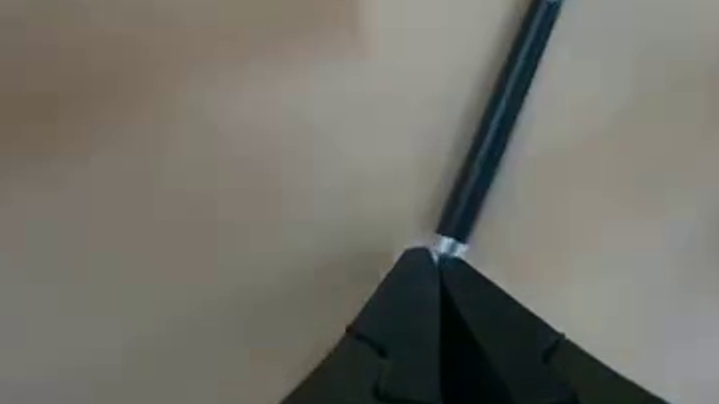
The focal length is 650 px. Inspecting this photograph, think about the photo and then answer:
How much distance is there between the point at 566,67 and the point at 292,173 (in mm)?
53

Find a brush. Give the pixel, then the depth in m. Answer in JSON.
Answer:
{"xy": [540, 15], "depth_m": 0.108}

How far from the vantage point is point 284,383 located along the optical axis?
102 mm

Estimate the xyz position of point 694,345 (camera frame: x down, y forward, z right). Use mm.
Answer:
(29, 132, 69)

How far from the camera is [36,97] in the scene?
0.267 feet

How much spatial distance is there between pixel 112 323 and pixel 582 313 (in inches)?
3.15

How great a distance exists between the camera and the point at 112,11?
83mm

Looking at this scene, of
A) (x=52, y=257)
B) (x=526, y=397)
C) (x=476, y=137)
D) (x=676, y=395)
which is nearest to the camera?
(x=526, y=397)

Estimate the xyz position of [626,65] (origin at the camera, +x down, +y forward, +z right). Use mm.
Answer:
(-25, 114, 48)

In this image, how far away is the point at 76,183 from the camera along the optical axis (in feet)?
0.28

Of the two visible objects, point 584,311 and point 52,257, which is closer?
point 52,257

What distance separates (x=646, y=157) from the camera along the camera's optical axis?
0.386 ft

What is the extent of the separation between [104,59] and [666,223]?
0.336 feet

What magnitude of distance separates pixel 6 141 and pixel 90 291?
2.2 centimetres

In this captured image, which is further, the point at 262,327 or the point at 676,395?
the point at 676,395

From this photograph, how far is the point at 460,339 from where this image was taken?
8.4 centimetres

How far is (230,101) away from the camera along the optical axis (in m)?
0.09

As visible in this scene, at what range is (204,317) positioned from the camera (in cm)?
9.5
